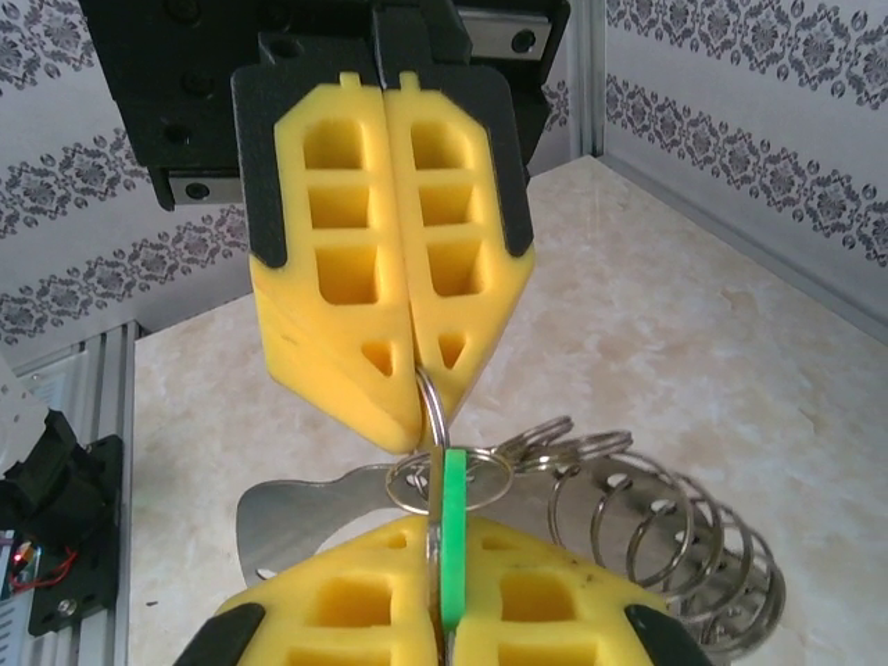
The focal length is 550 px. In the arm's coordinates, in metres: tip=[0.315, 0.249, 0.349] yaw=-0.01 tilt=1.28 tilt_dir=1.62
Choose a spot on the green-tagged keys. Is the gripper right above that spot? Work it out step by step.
Green-tagged keys: pixel (451, 521)
Where the gripper would land: below the image
Gap right in the image ≈ 0.008 m
Gap up in the image ≈ -0.021 m, ignoring height (the point only appears above the landing spot because of the viewpoint)
Image right, in the arm's axes = (cos(yaw), sin(yaw)) = (cos(-0.01), sin(-0.01)) = (1.000, -0.010)
Image up, in the arm's axes = (-sin(yaw), cos(yaw)) = (0.010, 1.000)
Move = gap right × image right + gap up × image up = 0.008 × (1.000, -0.010) + (-0.021) × (0.010, 1.000) = (0.008, -0.021) m
New position = tip + move = (0.315, 0.249) + (0.008, -0.021) = (0.323, 0.228) m
Length of the move = √(0.008² + (-0.021)²) = 0.022 m
Lined up (within 0.02 m)? 0.022 ≥ 0.02, so no
